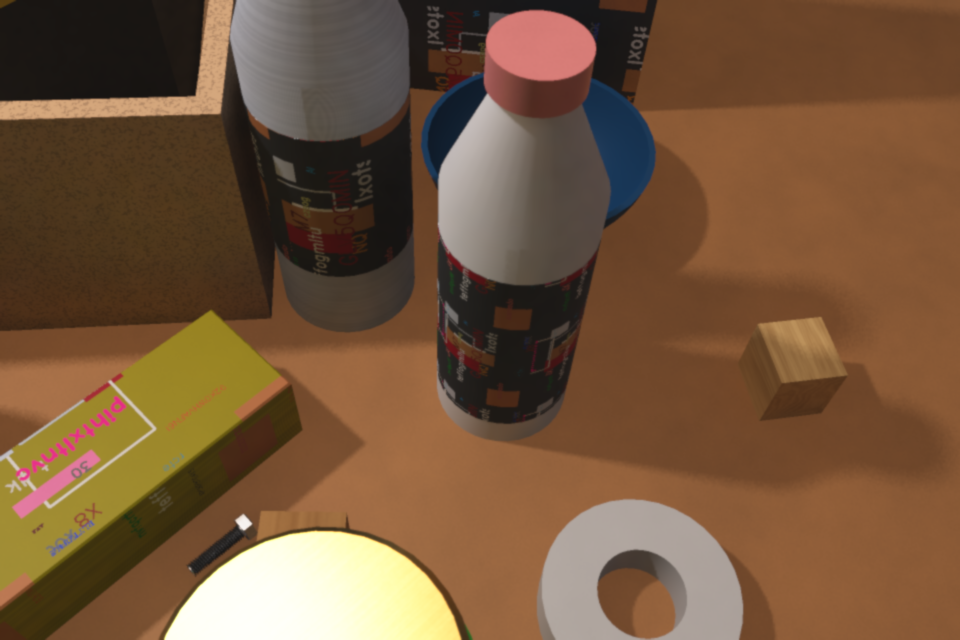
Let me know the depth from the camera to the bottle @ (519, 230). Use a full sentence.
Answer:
The bottle @ (519, 230) sits 27 cm from the camera.
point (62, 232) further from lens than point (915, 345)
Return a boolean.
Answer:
false
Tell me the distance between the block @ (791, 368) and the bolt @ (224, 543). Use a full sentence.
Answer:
In the real scene, the block @ (791, 368) and the bolt @ (224, 543) are separated by 23 cm, point to point.
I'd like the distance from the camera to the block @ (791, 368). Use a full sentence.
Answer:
The block @ (791, 368) sits 36 cm from the camera.
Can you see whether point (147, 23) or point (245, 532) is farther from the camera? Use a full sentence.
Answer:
When point (147, 23) and point (245, 532) are compared by camera distance, the farther is point (147, 23).
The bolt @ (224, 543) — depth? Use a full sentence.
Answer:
The bolt @ (224, 543) sits 34 cm from the camera.
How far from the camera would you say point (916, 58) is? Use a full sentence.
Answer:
From where the picture was taken, point (916, 58) is about 53 cm away.
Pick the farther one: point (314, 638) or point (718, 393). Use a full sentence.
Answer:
Between point (314, 638) and point (718, 393), the one lying at greater depth is point (718, 393).
